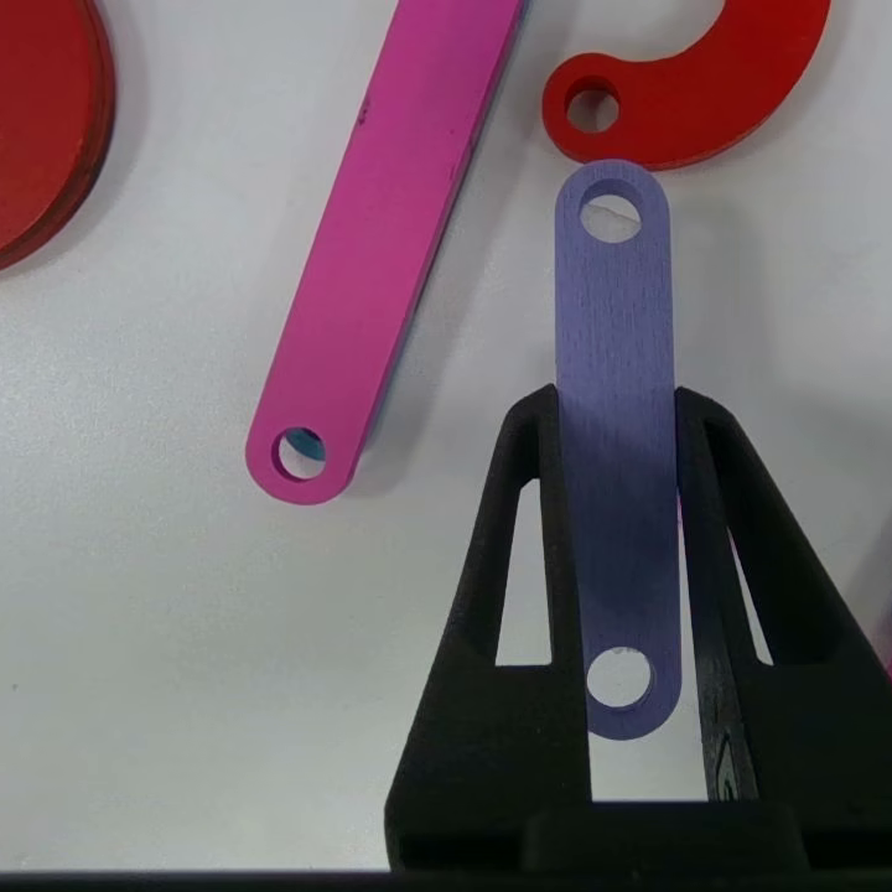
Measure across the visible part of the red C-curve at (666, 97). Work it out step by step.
Actual size ≈ 5.1 cm
Edges: (552, 140), (819, 41)
Size in the image = √((819 - 552)² + (140 - 41)²) = 285 px
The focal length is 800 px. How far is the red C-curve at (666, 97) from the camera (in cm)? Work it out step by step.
Distance from the camera = focal length × actual size / size in the image = 800 × 5.1 / 285 = 14.3 cm
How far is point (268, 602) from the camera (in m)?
0.16
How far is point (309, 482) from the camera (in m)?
0.14
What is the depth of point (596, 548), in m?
0.12
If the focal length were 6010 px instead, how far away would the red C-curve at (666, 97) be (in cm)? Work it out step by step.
Distance from the camera = focal length × actual size / size in the image = 6010 × 5.1 / 285 = 107.5 cm
